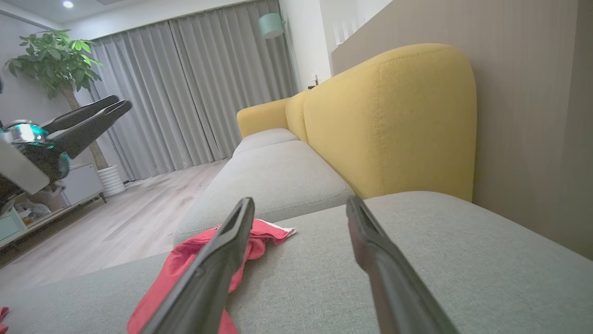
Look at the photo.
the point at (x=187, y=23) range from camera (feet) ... 10
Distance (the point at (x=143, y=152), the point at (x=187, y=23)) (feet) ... 6
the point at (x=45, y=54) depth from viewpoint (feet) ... 7
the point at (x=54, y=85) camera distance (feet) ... 8
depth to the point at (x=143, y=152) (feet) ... 11
